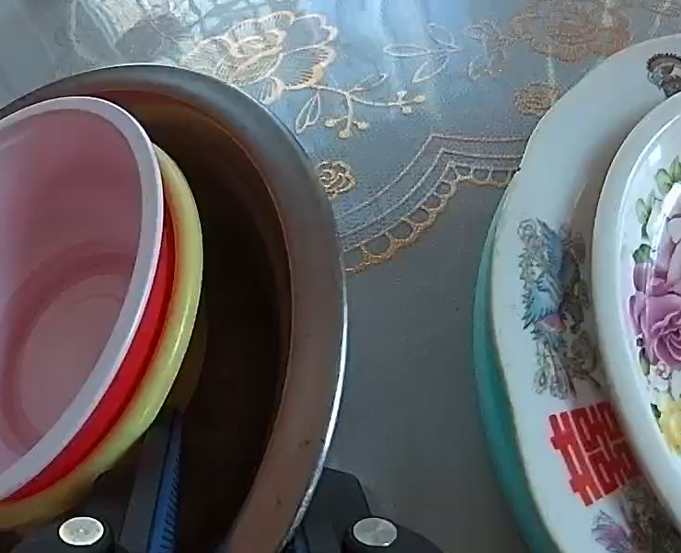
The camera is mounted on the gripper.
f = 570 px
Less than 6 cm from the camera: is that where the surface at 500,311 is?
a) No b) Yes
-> a)
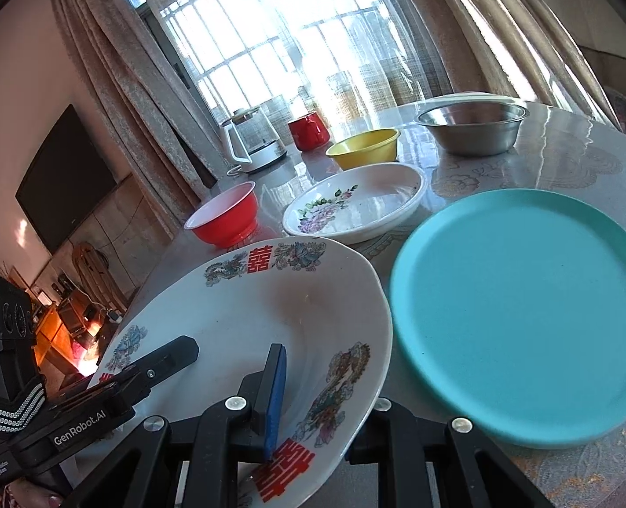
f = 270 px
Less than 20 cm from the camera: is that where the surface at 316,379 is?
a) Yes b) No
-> a)
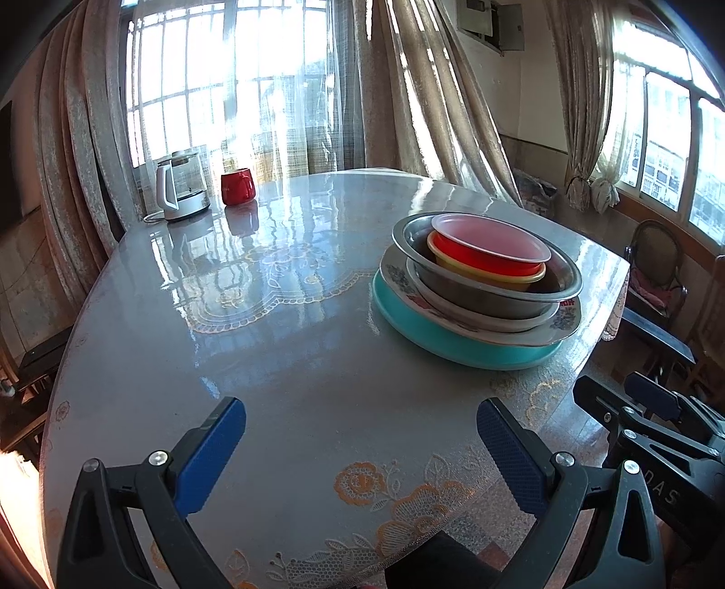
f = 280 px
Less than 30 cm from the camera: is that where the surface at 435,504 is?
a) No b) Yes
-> b)
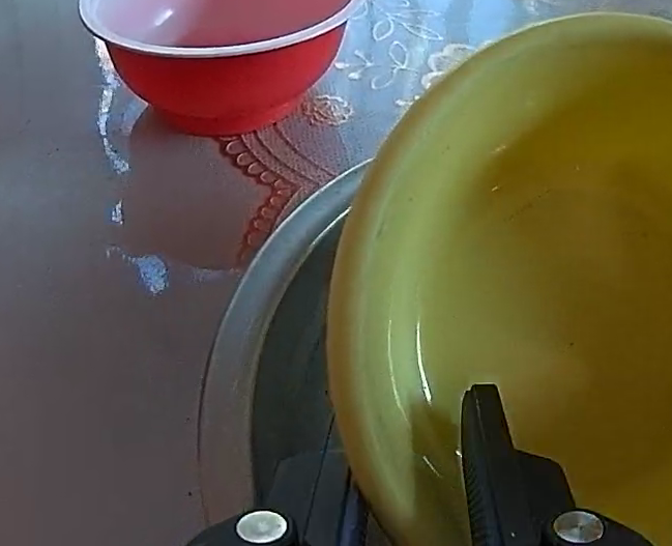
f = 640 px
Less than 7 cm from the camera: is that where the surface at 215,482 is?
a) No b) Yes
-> a)
